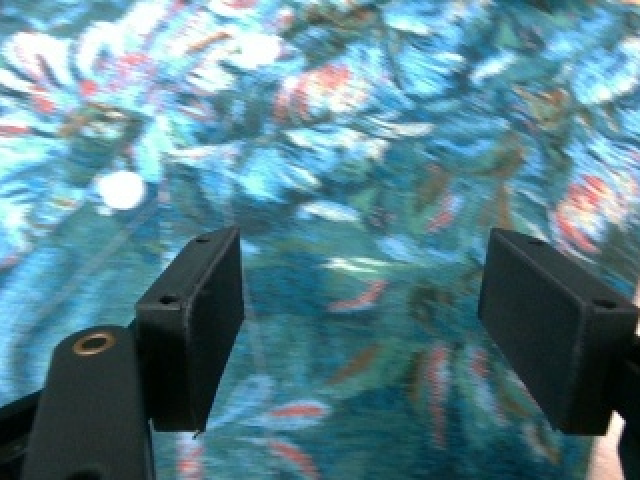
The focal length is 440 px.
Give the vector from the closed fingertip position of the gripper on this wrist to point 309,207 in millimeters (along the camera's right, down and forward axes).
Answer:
(-12, -19, 24)

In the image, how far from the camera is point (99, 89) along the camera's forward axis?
0.520ft

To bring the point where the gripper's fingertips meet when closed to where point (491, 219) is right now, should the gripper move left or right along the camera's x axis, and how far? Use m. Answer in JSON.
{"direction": "right", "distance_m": 0.044}

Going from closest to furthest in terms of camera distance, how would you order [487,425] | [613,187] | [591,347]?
[591,347], [487,425], [613,187]

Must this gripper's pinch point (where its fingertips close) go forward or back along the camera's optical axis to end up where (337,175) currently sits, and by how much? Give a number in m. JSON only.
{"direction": "forward", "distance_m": 0.028}

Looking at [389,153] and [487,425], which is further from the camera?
[389,153]

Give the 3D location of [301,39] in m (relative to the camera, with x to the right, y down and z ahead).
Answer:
(-0.007, -0.075, 0.161)

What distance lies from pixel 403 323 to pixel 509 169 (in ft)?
0.199

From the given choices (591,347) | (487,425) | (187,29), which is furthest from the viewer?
(187,29)

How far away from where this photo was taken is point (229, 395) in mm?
120

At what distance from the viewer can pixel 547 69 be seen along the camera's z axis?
149 millimetres

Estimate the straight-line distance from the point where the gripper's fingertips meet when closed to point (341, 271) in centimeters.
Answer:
1.7

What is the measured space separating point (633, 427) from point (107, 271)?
0.133 metres

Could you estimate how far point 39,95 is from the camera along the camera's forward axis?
160mm

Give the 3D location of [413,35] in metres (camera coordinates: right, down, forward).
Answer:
(0.034, -0.074, 0.157)

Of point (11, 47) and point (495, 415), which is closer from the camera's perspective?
point (495, 415)

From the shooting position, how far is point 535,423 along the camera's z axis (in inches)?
4.44

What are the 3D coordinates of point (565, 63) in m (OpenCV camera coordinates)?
(0.085, -0.061, 0.150)

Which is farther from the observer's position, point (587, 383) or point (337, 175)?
point (337, 175)

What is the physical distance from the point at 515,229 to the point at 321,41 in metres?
0.096

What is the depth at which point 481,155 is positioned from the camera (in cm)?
14.0

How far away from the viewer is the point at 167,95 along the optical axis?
6.08 inches

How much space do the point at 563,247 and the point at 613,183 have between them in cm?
2.8

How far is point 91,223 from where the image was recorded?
13.8cm

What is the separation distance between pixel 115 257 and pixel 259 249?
45mm

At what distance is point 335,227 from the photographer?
5.28 inches
